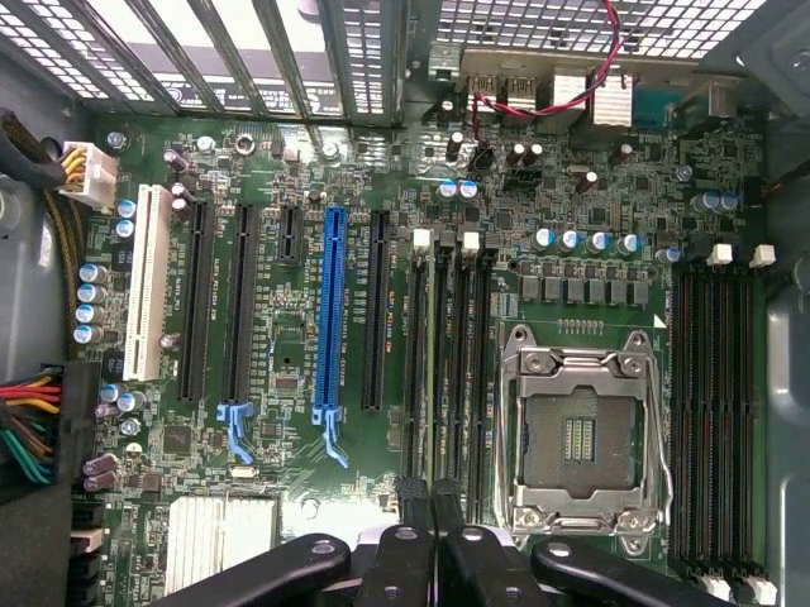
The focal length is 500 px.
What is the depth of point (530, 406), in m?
0.23
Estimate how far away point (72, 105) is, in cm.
22.4
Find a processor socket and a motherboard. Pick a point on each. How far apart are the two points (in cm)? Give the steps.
Processor socket: at (580, 458), depth ≈ 22.5 cm
Motherboard: at (519, 315), depth ≈ 23.1 cm
Gap across the image ≈ 7.0 cm
Depth gap = 23.1 - 22.5 = 0.6 cm
Total distance = sqrt(gap across the image^2 + depth gap^2) = sqrt(7.0^2 + 0.6^2) = 7.0 cm
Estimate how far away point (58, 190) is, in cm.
20.5
